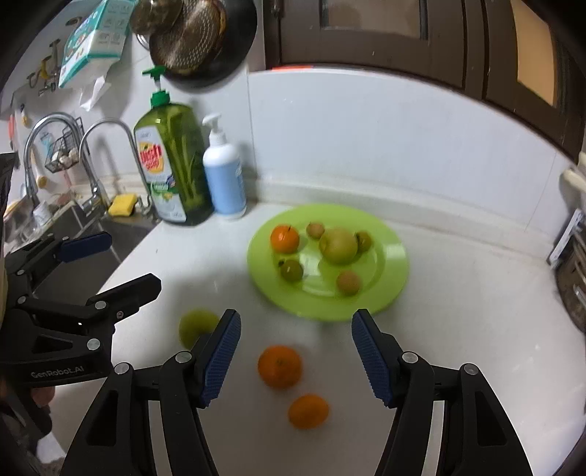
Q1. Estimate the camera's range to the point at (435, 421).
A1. around 14.4 centimeters

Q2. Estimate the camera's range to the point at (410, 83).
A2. around 22.8 centimeters

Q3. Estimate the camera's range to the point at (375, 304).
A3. around 23.7 centimeters

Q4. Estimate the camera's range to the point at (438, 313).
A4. around 24.0 centimeters

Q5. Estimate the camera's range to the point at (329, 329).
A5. around 23.7 centimeters

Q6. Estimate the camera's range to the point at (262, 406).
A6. around 17.5 centimeters

